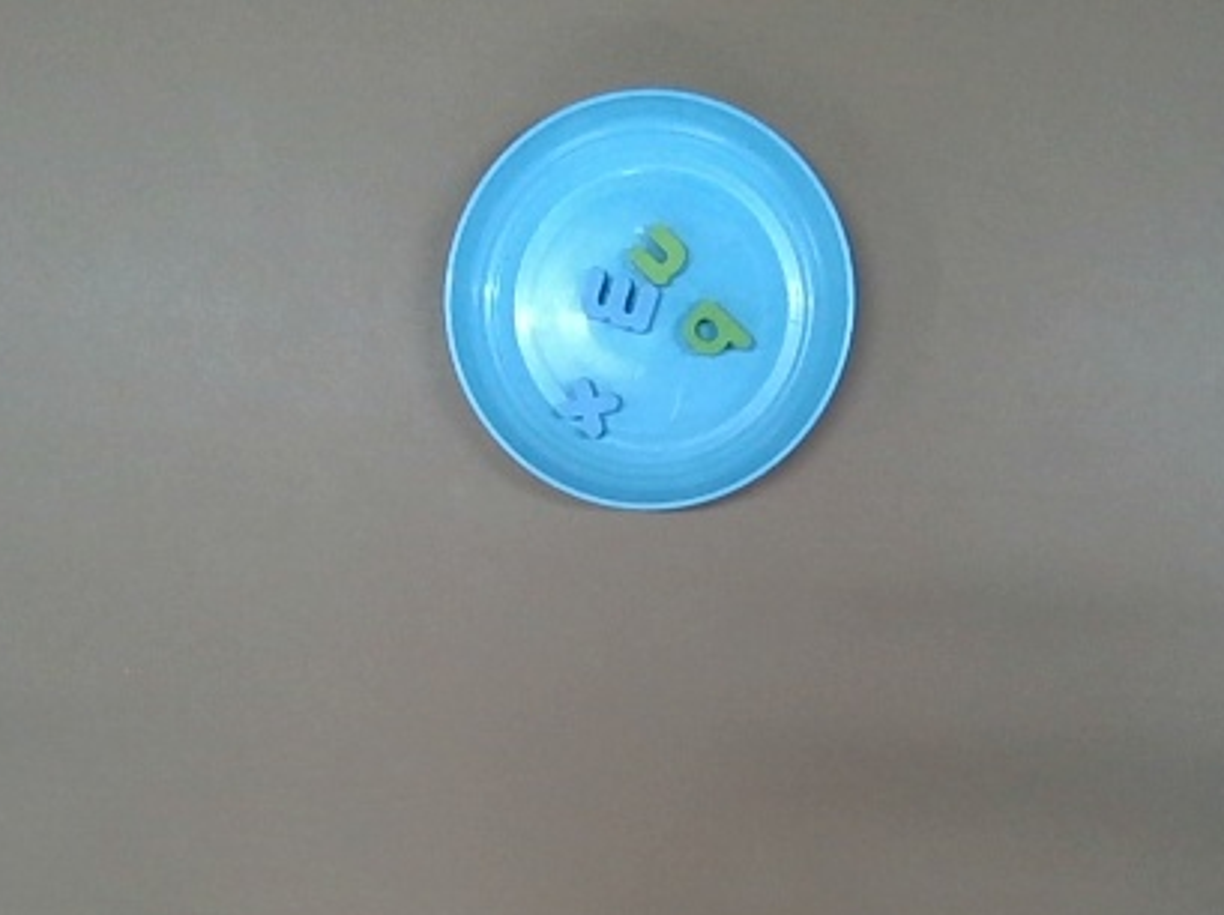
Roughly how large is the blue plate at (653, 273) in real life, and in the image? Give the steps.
True size ≈ 19.9 cm
Opposite edges: (650, 91), (650, 506)
Apparent size = 506 − 91 = 415 px
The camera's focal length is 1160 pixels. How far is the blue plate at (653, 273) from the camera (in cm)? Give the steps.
Depth = focal length × true size / apparent size = 1160 × 19.9 / 415 = 55.6 cm
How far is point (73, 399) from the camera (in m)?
0.604
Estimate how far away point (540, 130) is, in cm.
55.4
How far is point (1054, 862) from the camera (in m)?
0.633
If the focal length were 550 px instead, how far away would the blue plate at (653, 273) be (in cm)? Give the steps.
Depth = focal length × true size / apparent size = 550 × 19.9 / 415 = 26.4 cm
